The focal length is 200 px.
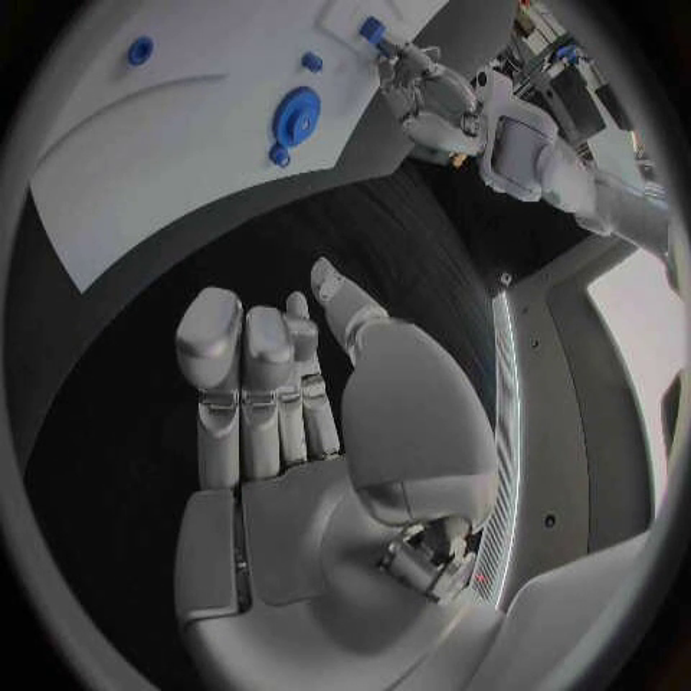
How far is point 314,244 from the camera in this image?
0.83m

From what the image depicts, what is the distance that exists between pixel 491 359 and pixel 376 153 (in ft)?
6.32

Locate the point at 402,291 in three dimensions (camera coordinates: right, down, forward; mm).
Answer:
(358, -245, 1065)

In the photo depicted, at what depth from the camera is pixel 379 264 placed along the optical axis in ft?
3.37

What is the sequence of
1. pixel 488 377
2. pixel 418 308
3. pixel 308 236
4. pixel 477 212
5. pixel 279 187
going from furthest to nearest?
pixel 477 212 → pixel 488 377 → pixel 418 308 → pixel 308 236 → pixel 279 187

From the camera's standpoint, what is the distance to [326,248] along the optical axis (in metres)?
0.86

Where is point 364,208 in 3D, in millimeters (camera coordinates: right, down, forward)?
(161, -712, 1136)

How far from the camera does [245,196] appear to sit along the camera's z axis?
212 millimetres

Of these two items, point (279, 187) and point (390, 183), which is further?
point (390, 183)

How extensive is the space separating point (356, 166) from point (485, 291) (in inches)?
103.61

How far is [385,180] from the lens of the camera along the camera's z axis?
4.708ft

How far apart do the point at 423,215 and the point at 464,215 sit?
1038 millimetres

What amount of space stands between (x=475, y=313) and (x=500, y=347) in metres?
0.49

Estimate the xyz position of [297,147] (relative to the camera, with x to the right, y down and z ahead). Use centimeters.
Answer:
(-5.7, -21.0, 20.3)

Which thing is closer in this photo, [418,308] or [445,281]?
[418,308]

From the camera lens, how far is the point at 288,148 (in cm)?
19.4

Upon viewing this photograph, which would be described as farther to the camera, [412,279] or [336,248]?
[412,279]

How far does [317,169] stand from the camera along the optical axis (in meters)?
0.28

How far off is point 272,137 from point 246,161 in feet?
0.12

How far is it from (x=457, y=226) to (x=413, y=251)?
1640 millimetres

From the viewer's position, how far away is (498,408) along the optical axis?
1.33 metres

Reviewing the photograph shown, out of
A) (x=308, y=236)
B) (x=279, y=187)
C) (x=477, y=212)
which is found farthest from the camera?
(x=477, y=212)

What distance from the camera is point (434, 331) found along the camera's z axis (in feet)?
3.68
